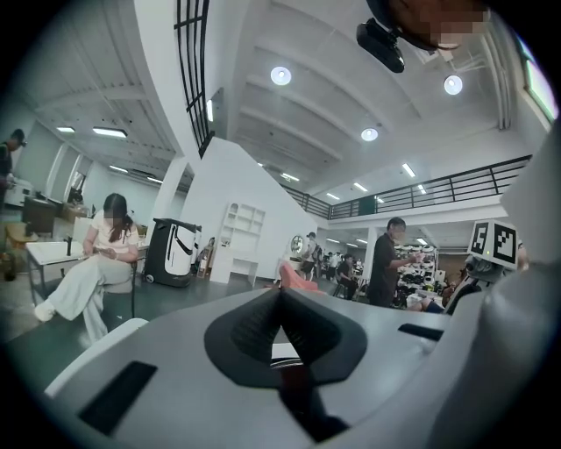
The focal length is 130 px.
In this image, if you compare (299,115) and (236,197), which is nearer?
(236,197)

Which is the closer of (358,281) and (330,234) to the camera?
(358,281)

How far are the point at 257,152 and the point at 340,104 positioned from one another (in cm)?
475.1

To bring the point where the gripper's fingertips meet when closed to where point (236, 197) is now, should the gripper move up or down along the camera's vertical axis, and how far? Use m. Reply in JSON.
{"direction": "up", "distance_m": 0.651}

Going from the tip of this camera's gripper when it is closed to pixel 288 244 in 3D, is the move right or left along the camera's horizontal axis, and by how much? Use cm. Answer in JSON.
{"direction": "right", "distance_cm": 31.4}

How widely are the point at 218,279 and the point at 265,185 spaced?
2.709 metres

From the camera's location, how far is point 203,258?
253.2 cm

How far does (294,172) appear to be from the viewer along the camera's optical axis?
801.4cm

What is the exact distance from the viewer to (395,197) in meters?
3.879

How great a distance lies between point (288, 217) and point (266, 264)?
152.6cm

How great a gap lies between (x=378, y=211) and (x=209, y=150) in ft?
20.237

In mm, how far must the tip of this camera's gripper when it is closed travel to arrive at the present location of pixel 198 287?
2668

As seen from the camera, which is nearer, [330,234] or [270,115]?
[270,115]

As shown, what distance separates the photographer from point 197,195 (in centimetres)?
308.2

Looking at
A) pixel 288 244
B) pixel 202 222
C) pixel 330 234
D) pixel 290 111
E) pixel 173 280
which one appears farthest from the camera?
pixel 330 234

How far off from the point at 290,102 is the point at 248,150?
355.8 centimetres

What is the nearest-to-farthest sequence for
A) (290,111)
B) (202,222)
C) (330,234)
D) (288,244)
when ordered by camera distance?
(202,222) → (288,244) → (290,111) → (330,234)

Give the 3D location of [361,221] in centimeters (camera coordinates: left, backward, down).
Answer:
(-316.5, -454.2, 4.5)

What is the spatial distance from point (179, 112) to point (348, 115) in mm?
5390

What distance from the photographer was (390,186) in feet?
19.988

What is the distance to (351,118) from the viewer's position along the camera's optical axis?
13.056ft

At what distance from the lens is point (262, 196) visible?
3.676 meters

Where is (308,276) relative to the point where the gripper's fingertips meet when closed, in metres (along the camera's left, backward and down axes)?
(-0.850, -3.343, 1.509)

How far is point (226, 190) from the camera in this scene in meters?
3.332

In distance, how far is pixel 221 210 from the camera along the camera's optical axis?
10.635ft

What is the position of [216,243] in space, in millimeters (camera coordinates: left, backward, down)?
(1503, -3083, 571)

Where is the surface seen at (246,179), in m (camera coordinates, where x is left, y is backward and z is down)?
(0.866, -3.554, -1.141)
